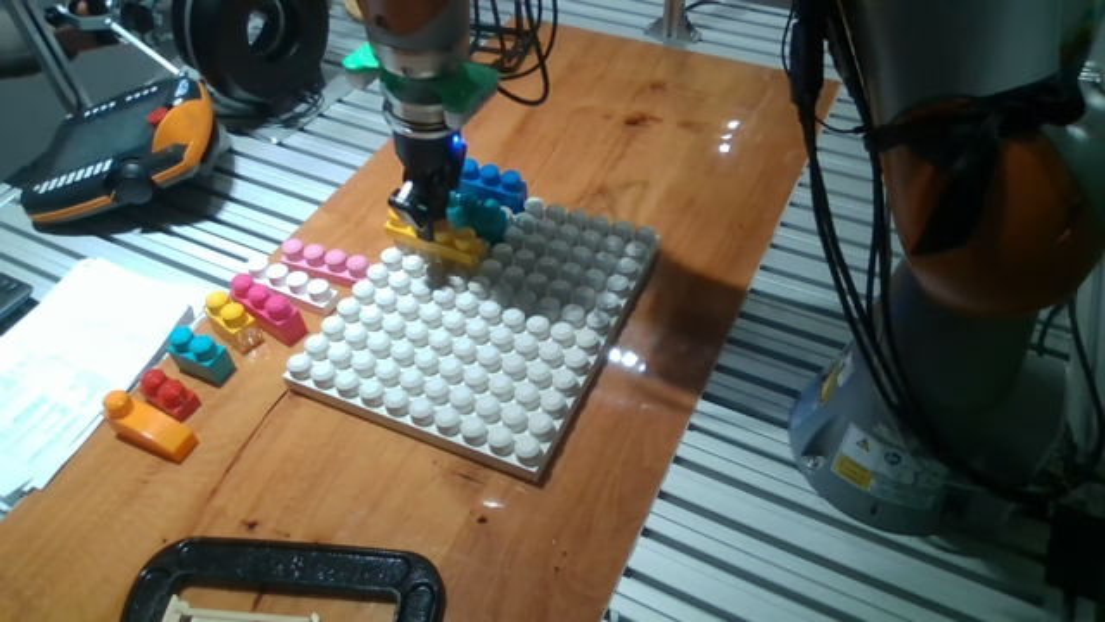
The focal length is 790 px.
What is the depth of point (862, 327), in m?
0.705
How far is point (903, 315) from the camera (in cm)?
67.8
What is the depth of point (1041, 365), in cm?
66.0
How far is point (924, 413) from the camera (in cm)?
66.5
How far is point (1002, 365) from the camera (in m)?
0.648
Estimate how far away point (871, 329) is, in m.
0.695
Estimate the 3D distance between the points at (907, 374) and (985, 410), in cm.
6.6
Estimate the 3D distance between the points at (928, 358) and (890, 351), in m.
0.030
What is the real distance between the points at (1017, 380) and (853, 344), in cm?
12.9
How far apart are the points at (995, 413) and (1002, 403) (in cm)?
1.0
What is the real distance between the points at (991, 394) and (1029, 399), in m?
0.046
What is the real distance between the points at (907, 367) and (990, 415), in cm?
7.6
